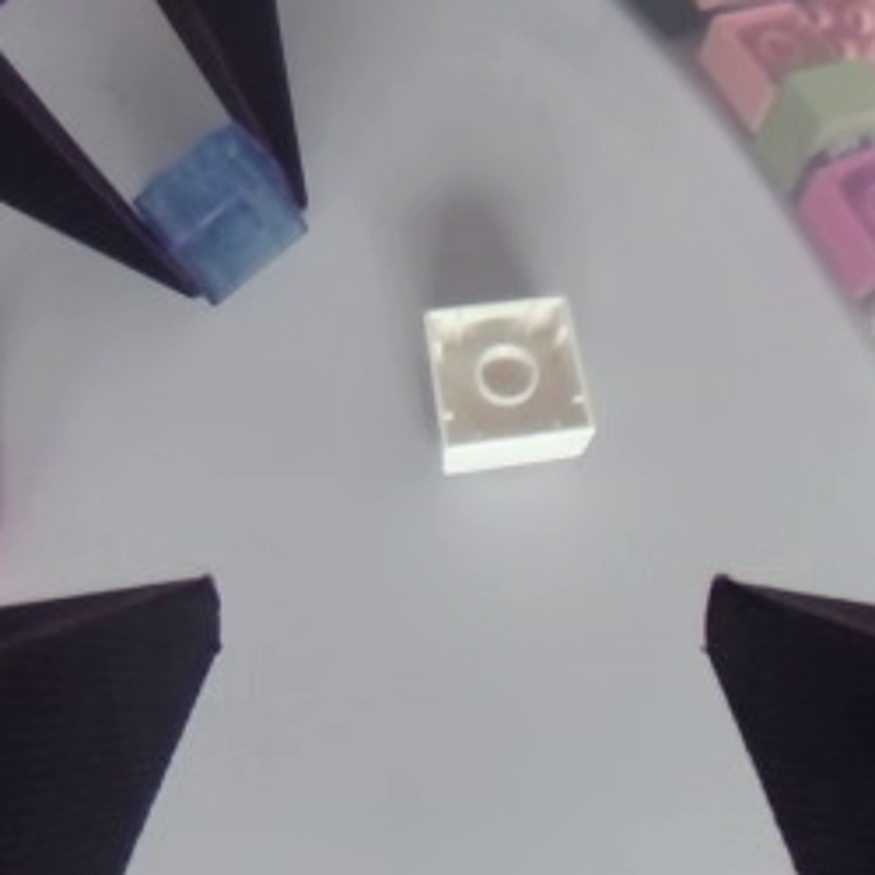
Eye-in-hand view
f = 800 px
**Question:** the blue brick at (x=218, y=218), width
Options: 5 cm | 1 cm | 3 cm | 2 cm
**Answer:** 3 cm

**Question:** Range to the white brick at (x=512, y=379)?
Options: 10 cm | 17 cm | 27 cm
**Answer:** 17 cm

